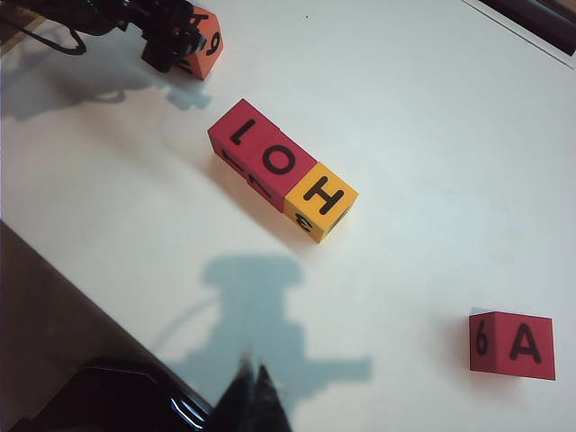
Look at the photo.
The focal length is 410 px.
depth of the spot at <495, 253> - 421 millimetres
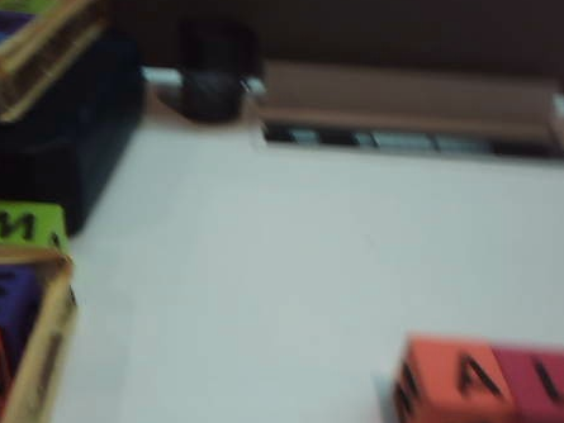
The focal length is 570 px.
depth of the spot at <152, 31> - 683 millimetres
